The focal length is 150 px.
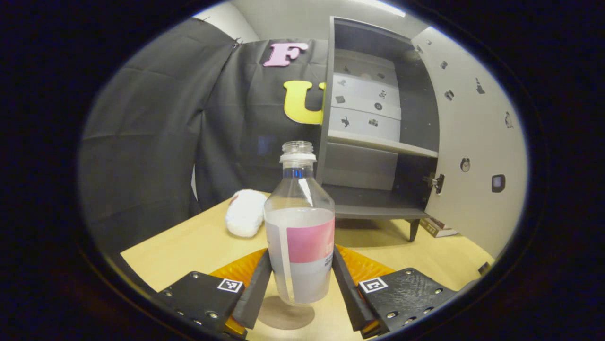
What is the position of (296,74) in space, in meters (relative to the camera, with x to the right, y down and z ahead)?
(-0.029, -0.687, 0.758)

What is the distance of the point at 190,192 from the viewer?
0.760 meters

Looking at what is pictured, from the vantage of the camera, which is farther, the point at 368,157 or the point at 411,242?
the point at 368,157

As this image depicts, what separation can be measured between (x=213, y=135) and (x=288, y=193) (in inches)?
36.18

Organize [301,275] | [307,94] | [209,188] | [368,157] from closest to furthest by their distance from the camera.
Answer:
[301,275] → [368,157] → [307,94] → [209,188]

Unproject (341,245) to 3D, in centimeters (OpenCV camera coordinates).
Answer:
(11.5, 24.1, 38.0)

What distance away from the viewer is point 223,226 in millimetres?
415

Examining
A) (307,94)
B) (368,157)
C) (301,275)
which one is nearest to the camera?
(301,275)

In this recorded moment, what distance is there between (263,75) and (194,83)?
462 mm

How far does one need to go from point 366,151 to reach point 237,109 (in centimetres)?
75.6

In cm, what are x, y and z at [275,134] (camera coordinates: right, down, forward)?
(-13.9, -22.9, 79.6)

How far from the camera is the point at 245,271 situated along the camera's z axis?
87 millimetres

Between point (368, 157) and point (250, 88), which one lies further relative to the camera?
point (250, 88)

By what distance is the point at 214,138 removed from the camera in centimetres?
80.9

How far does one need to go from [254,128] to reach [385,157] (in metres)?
0.702

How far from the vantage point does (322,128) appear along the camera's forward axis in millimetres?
323

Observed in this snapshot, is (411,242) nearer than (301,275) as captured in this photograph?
No

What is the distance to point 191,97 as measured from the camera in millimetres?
633

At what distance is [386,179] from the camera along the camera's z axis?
587 millimetres

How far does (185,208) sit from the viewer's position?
2.294 feet

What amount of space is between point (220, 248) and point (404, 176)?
68.6 centimetres

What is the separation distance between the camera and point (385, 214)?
12.84 inches
